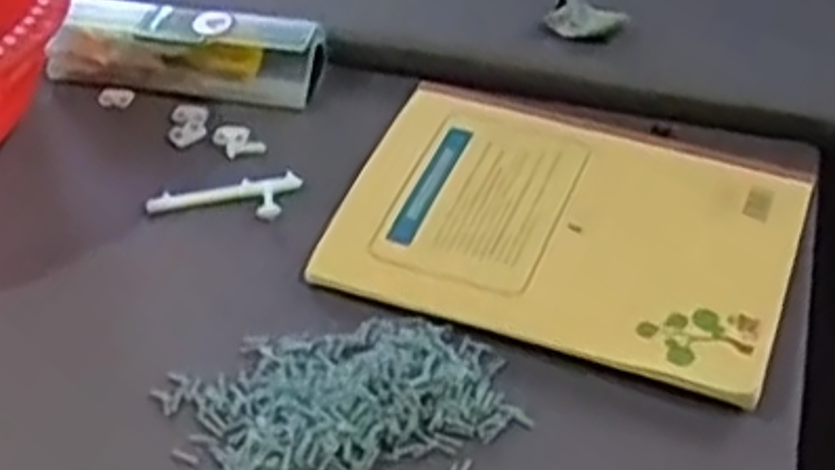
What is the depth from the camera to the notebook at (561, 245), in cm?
56.2
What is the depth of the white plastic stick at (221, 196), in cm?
58.7
